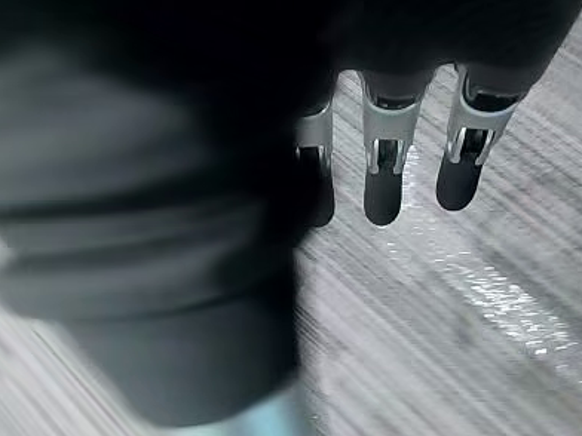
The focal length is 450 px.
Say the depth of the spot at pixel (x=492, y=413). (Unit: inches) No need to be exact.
20 inches
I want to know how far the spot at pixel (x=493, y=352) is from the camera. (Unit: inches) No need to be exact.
21 inches
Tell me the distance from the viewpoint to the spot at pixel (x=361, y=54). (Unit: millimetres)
64 millimetres
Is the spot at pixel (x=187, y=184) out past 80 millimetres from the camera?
nope
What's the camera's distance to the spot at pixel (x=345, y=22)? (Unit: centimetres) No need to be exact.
5 centimetres
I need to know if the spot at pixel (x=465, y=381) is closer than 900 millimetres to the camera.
yep
